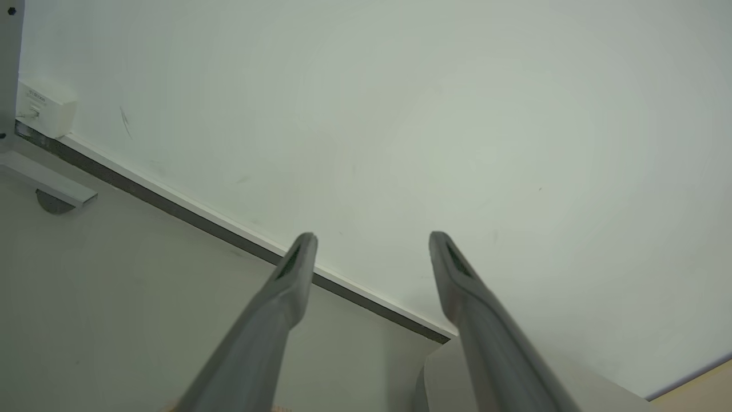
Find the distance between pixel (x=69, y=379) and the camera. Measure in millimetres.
382

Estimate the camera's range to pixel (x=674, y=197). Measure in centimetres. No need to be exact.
69

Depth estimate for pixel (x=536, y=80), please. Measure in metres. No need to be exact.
0.55

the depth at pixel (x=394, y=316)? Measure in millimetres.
910

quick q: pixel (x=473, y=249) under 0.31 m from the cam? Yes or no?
no

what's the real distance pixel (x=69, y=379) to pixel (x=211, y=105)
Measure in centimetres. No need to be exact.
52

